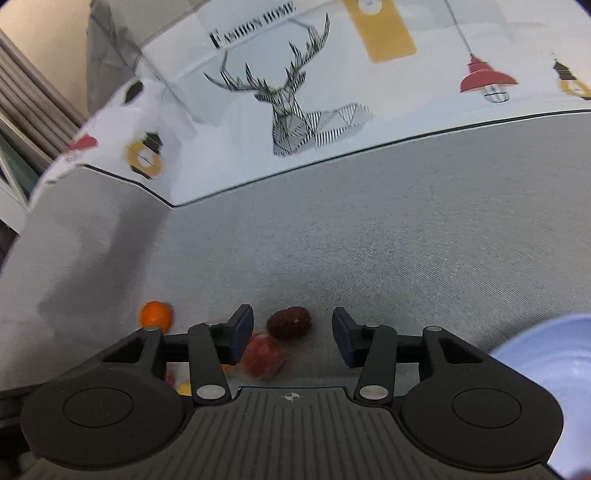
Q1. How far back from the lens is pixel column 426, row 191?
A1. about 20.6cm

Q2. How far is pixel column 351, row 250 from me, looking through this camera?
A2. about 21.2cm

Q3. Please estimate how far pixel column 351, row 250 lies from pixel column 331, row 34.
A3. about 28.1cm

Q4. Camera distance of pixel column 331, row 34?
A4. about 27.5cm

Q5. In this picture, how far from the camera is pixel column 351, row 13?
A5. about 25.1cm

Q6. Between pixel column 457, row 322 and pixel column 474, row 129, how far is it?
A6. about 19.0cm

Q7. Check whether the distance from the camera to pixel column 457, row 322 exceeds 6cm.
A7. yes

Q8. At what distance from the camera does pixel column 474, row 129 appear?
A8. about 21.0cm

